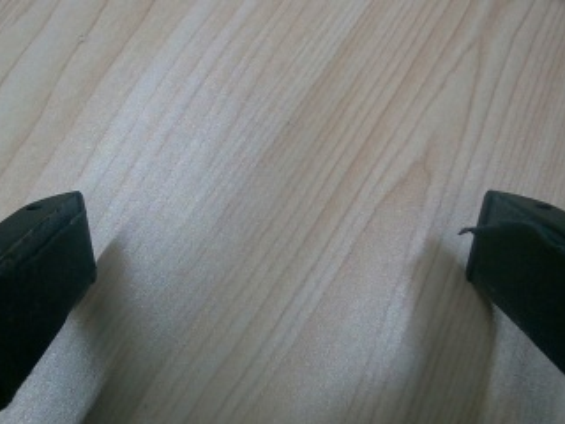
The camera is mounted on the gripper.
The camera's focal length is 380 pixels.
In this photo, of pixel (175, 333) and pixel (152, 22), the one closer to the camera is pixel (175, 333).
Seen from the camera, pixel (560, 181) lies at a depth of 115 mm.
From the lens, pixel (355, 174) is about 111 mm away.
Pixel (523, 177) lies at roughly 114 mm from the camera.
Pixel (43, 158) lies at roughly 105 mm from the camera.
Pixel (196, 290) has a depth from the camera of 96 mm.
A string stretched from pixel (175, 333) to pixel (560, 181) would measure 114 mm.
